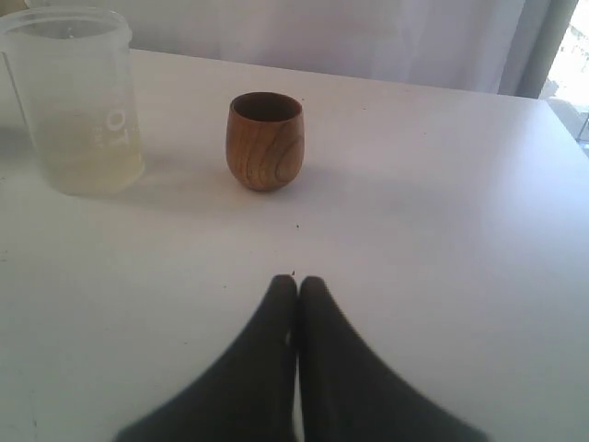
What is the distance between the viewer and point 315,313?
0.095 meters

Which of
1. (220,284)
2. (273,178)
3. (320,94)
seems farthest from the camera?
(320,94)

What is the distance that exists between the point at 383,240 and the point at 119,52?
0.273 metres

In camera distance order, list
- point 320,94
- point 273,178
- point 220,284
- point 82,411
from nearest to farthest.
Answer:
1. point 82,411
2. point 220,284
3. point 273,178
4. point 320,94

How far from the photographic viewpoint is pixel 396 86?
0.710m

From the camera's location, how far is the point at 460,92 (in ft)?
2.316

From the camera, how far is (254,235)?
15.44 inches

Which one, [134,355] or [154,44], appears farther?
[154,44]

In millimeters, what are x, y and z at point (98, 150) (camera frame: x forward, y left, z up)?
(401, 171, 45)

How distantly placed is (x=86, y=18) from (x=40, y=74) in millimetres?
80

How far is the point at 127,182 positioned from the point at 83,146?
60 millimetres

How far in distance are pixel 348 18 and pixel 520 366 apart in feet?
1.858

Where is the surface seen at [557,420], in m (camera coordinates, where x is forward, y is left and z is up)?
(0.275, -0.159, -0.132)

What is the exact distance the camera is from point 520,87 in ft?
2.519

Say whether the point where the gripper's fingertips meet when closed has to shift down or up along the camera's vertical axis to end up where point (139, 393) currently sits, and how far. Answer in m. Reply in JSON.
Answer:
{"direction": "down", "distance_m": 0.079}

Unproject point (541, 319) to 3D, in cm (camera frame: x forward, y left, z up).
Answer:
(34.0, -18.4, -8.8)

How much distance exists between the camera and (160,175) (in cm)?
45.5

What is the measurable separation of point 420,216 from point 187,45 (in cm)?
52.3

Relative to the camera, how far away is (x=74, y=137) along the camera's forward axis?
0.385 meters

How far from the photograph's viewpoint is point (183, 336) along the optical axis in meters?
0.303

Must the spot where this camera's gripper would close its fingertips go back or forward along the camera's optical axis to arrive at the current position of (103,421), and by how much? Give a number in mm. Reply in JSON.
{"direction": "forward", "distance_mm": 134}

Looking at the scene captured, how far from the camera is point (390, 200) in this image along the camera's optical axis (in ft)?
1.486

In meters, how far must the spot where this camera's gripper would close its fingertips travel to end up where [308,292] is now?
0.017

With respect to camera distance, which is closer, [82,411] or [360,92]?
[82,411]

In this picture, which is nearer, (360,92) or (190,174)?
(190,174)

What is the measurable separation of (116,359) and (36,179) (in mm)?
233

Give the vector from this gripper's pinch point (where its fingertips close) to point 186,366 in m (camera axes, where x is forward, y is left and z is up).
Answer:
(0.166, 0.068, -0.069)
